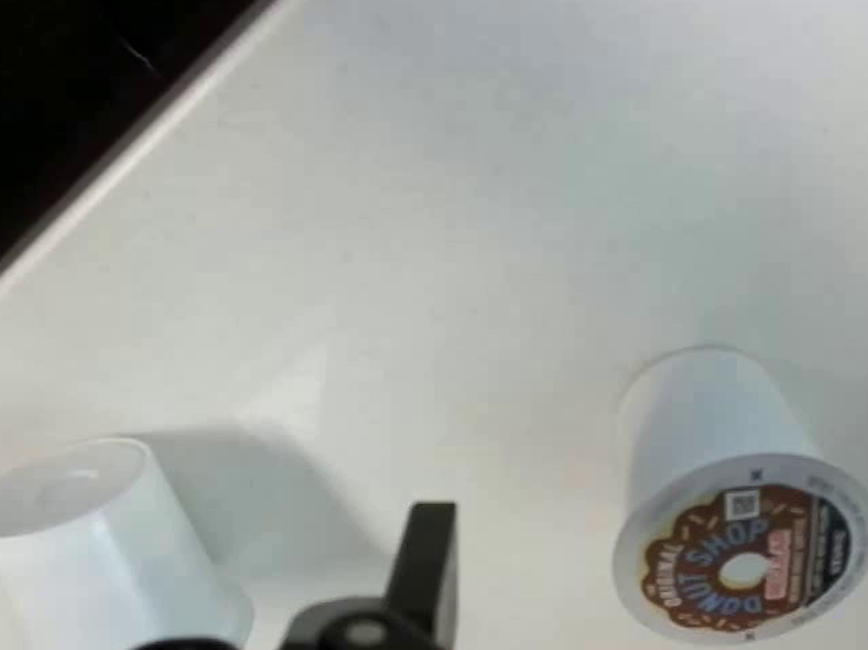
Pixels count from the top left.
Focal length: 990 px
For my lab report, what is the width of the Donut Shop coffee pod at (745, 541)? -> It's about 4.5 centimetres across.
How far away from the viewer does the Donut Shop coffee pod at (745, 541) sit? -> 18.0 centimetres or so.
